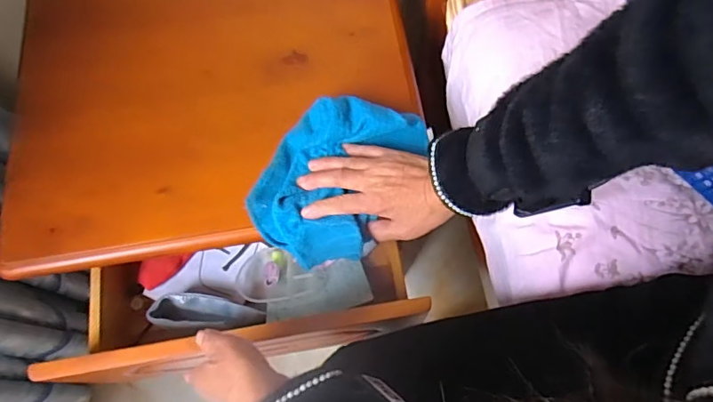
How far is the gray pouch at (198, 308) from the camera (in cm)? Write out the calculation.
Opposite edges: (146, 313), (266, 313)
Physical span ~ 15.4 cm
Span in pixels = 266 - 146 = 120 px
Focal length ~ 500 px
Distance = focal length * physical span / span in pixels = 500 * 15.4 / 120 = 64.2 cm
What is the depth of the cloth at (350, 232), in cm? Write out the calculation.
Opposite edges: (394, 109), (301, 267)
Physical span ~ 19.7 cm
Span in pixels = sqrt((394 - 301)**2 + (267 - 109)**2) = 183 px
Distance = focal length * physical span / span in pixels = 500 * 19.7 / 183 = 53.8 cm
